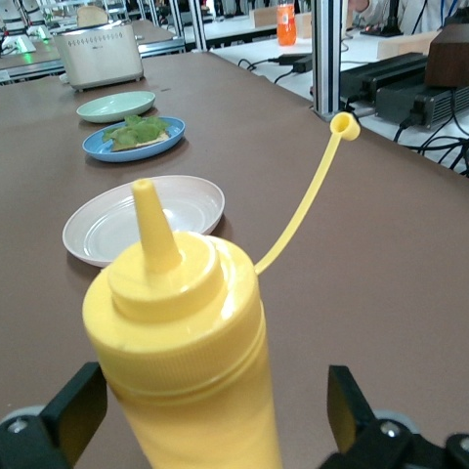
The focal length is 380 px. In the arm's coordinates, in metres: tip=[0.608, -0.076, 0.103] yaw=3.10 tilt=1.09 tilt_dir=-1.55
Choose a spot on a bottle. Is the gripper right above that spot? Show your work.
Bottle: at (187, 342)
Where the gripper would land: (220, 373)
Offset right in the picture ≈ 0.001 m
Offset up in the picture ≈ -0.030 m (measured parallel to the ground, though from here the point appears above the landing spot)
Picture right, in the arm's axes = (cos(yaw), sin(yaw)) = (cos(3.10), sin(3.10)) = (-0.999, 0.042)
Picture up, in the arm's axes = (-sin(yaw), cos(yaw)) = (-0.042, -0.999)
Move = offset right × picture right + offset up × picture up = 0.001 × (-0.999, 0.042) + (-0.030) × (-0.042, -0.999) = (0.000, 0.030) m
Target = tip + move = (0.608, -0.076) + (0.000, 0.030) = (0.608, -0.046) m
Length of the move = √(0.000² + 0.030²) = 0.030 m
Lined up (within 0.02 m)? 0.030 ≥ 0.02, so no
